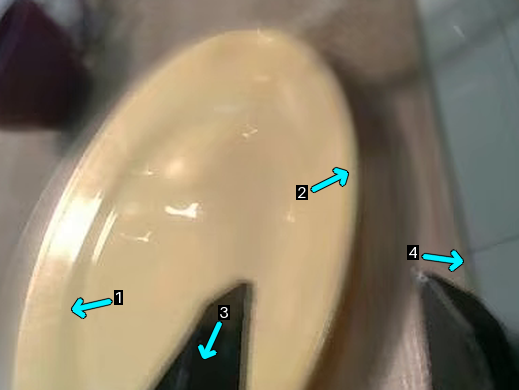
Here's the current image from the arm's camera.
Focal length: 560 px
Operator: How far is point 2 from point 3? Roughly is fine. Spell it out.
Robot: One hundred millimetres.
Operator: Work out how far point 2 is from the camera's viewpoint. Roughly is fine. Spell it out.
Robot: One hundred seventy-one millimetres.
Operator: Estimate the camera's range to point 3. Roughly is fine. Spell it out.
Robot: Eighty-two millimetres.
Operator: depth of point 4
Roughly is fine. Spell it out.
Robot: One hundred thirty-nine millimetres.
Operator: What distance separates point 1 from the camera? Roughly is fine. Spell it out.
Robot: Two hundred sixty-four millimetres.
